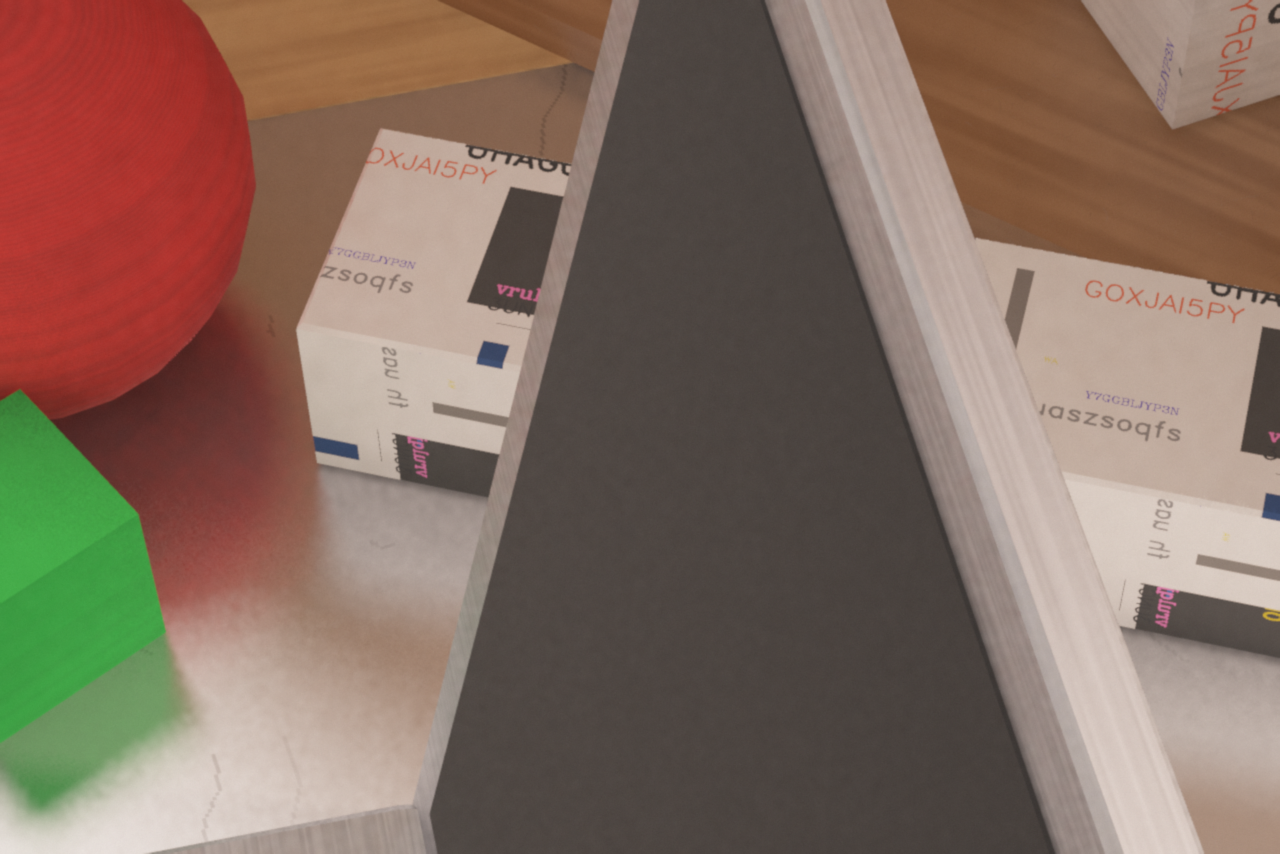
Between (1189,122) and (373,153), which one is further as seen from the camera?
(1189,122)

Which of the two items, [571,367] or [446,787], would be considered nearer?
[571,367]

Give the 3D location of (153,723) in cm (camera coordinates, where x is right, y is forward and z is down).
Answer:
(-7.8, 50.1, 4.8)

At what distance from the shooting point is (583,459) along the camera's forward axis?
373 mm

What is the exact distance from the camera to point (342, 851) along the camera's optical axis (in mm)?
472

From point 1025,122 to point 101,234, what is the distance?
0.174 m

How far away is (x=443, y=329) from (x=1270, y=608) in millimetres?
139

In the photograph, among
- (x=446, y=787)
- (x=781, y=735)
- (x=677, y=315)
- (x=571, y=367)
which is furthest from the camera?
(x=446, y=787)

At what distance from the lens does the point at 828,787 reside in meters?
0.294

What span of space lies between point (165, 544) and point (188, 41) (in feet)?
0.276

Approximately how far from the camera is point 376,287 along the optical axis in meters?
0.507

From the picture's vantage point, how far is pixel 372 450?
52.4cm

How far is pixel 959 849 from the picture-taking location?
26.3cm

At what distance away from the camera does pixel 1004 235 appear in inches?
21.80

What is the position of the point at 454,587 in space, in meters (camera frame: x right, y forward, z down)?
(-0.031, 0.516, 0.027)

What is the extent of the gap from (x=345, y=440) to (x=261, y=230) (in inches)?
2.32

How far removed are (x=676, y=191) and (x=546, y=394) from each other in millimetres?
62

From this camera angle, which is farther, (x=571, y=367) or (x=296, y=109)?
(x=296, y=109)

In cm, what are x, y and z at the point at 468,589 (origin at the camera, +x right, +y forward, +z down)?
(-2.4, 43.7, 2.3)

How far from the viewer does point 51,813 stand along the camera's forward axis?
0.491 metres

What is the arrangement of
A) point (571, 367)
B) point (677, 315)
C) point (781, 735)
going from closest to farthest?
point (781, 735) → point (677, 315) → point (571, 367)

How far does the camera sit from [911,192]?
0.276 metres

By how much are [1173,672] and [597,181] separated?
0.183 metres
